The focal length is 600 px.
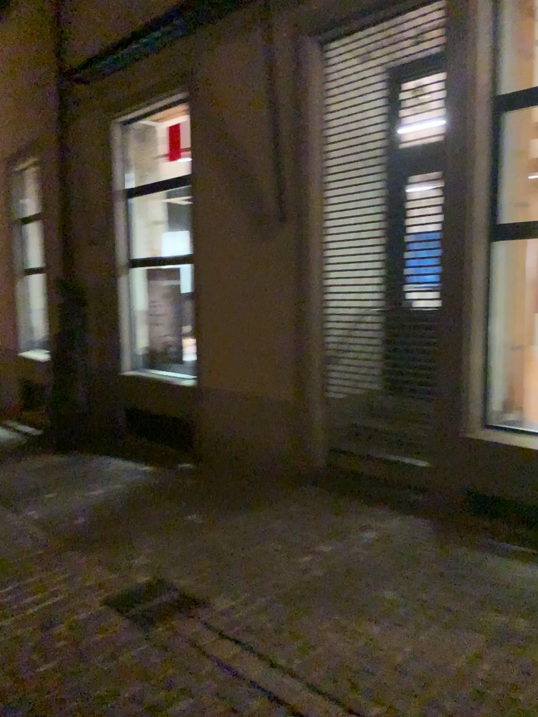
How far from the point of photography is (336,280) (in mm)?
4910

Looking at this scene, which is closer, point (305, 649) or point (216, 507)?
point (305, 649)

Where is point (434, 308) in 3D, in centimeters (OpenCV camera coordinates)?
(124, -32, 444)

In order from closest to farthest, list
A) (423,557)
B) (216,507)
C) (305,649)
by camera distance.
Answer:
(305,649)
(423,557)
(216,507)

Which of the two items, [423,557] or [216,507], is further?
[216,507]

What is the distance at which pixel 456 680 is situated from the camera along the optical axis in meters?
2.53

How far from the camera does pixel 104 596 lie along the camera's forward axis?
3469mm

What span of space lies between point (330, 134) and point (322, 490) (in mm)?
2912

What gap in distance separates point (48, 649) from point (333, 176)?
3.82 metres

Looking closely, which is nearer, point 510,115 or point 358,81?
point 510,115

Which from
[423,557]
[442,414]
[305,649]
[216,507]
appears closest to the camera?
[305,649]

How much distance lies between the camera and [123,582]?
363cm

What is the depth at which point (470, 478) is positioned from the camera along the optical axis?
4.24m

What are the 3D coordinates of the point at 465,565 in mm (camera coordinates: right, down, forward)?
(1163, 1269, 3523)

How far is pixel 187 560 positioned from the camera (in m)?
3.87

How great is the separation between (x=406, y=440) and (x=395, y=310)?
102 centimetres

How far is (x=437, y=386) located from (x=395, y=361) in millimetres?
435

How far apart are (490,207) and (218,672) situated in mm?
3259

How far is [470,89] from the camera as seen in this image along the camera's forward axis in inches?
165

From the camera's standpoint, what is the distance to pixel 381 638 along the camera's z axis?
285 centimetres

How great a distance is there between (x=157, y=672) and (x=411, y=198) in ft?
11.6

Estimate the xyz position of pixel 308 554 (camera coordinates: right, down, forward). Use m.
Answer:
(0.26, 1.31, 3.82)

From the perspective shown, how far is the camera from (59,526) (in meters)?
4.55
